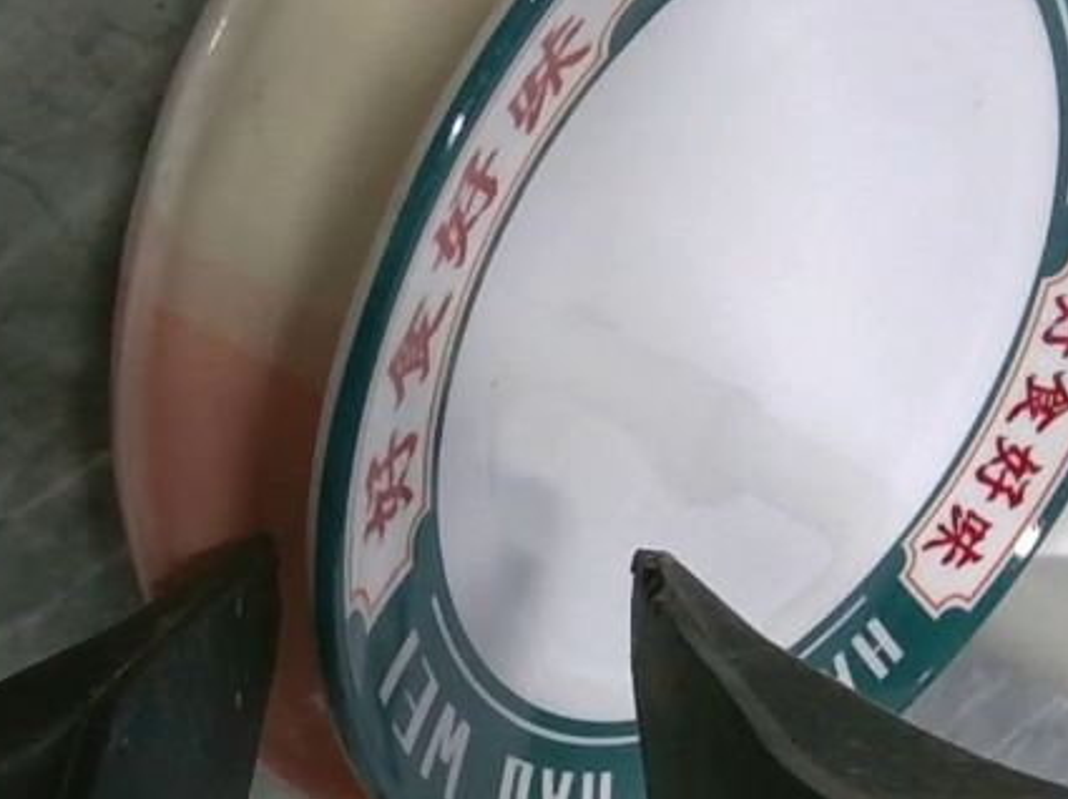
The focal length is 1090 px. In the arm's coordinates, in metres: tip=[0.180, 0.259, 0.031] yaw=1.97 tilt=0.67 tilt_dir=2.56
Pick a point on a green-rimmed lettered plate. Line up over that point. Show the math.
Green-rimmed lettered plate: at (765, 287)
Where the gripper would land: (430, 552)
Gap right in the image: about 0.072 m
Gap up in the image: about 0.019 m
Image right, in the arm's axes = (cos(yaw), sin(yaw)) = (cos(1.97), sin(1.97)) = (-0.389, 0.921)
Image up, in the arm's axes = (-sin(yaw), cos(yaw)) = (-0.921, -0.389)
Move = gap right * image right + gap up * image up = 0.072 * (-0.389, 0.921) + 0.019 * (-0.921, -0.389) = (-0.046, 0.059) m
New position = tip + move = (0.180, 0.259) + (-0.046, 0.059) = (0.134, 0.318) m
Distance to move = sqrt((-0.046)^2 + 0.059^2) = 0.075 m
Lined up before the move (within 0.02 m)? 0.075 >= 0.02, so no
